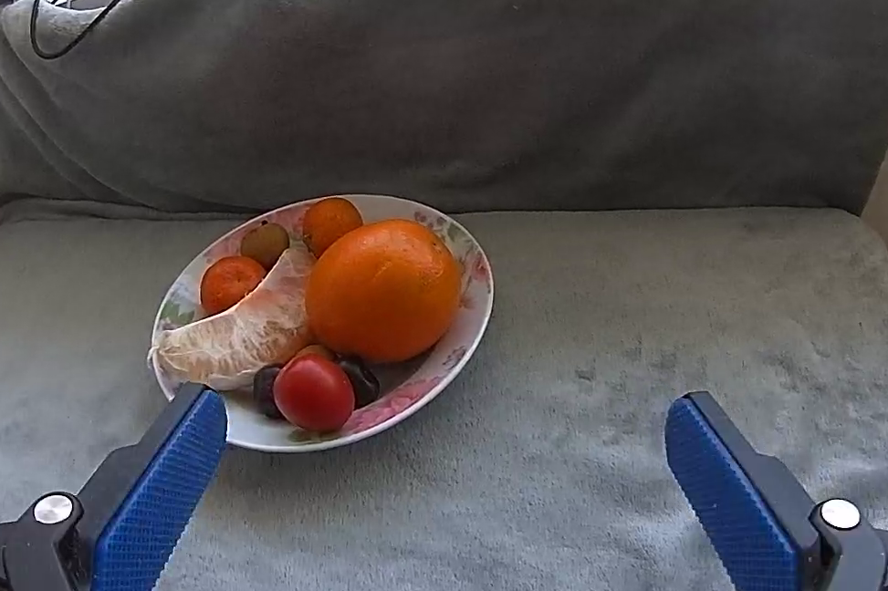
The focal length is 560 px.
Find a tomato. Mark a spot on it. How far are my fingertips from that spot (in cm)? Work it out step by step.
Where the fingertips would meet: pixel (447, 392), depth ~ 12.9 cm
Tomato: pixel (313, 391), depth ~ 20.6 cm
Ahead = object depth - fingertip depth = 20.6 - 12.9 = 7.7 cm
Right of the fingertips ~ -5.1 cm
Down from the fingertips ~ 2.3 cm
Total distance = sqrt(ahead**2 + right**2 + down**2) = sqrt(7.7**2 + (-5.1)**2 + 2.3**2) = 9.5 cm
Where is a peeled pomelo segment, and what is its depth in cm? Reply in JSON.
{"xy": [222, 350], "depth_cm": 24.0}
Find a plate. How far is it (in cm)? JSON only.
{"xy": [410, 383], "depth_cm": 24.1}
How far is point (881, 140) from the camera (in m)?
0.283
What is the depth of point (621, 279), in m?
0.306
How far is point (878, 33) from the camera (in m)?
0.243
